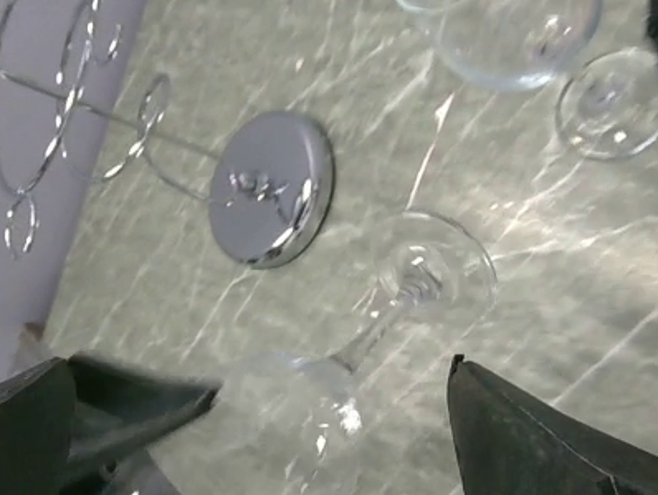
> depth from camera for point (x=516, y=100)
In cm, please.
About 46.9 centimetres.
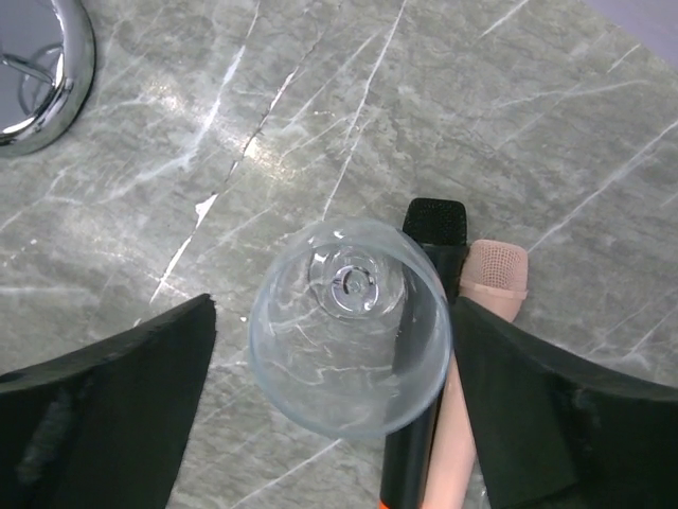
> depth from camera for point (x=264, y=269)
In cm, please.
About 32.4 centimetres.
